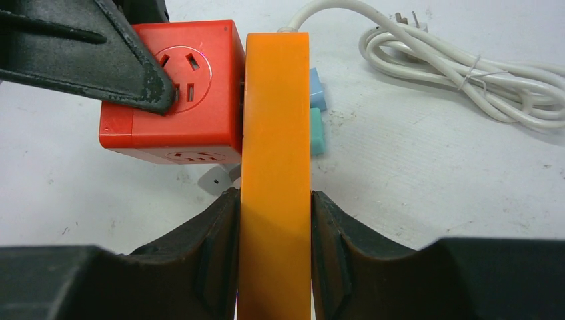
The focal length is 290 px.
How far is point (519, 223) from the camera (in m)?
0.21
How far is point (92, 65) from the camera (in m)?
0.11
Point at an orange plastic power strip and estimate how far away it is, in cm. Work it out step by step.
Position in the image: (273, 291)
Edges: (242, 175), (310, 177)
Span in the image = √((310 − 242)² + (177 − 175)²) = 68 px
Physical span ≈ 2.9 cm
Distance from the camera = focal length × physical span / span in the image = 290 × 2.9 / 68 = 12.4 cm
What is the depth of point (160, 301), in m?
0.05
